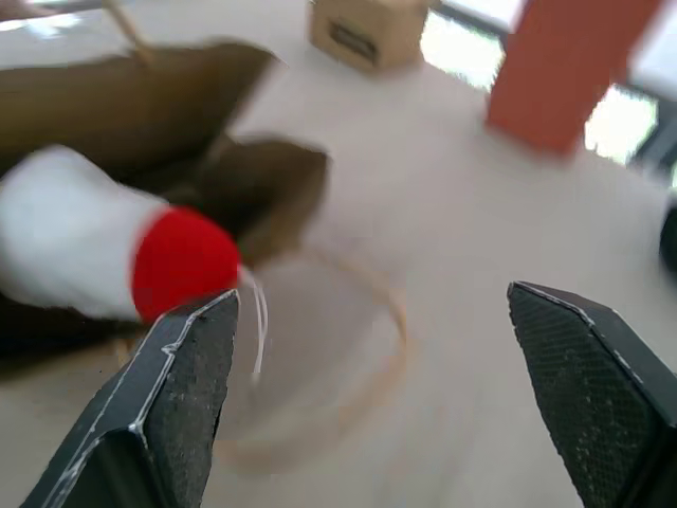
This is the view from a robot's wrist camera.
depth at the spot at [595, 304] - 3.0 in
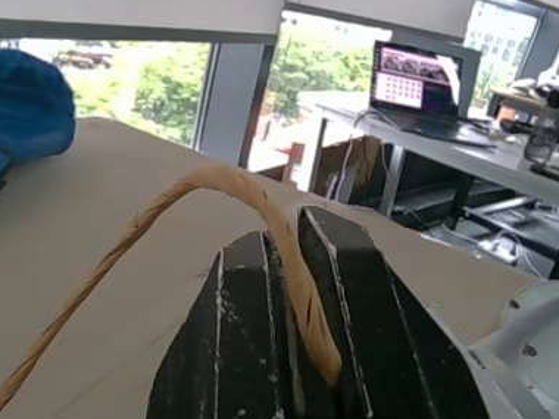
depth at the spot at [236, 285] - 2.9 in
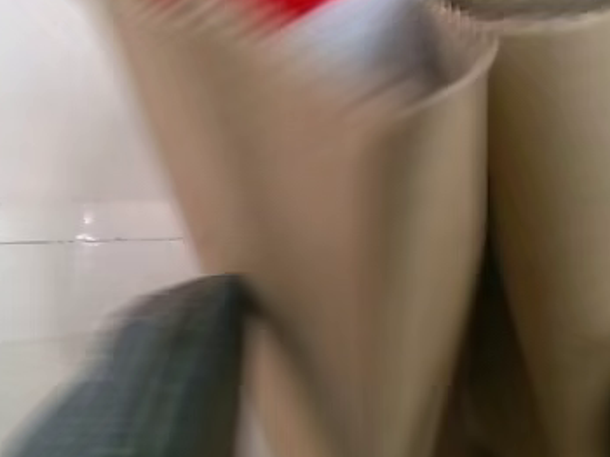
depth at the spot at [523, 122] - 2.4 in
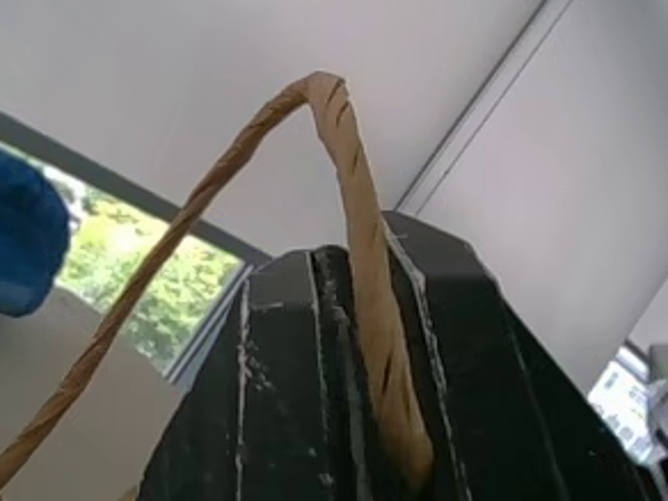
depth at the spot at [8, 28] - 33.5 in
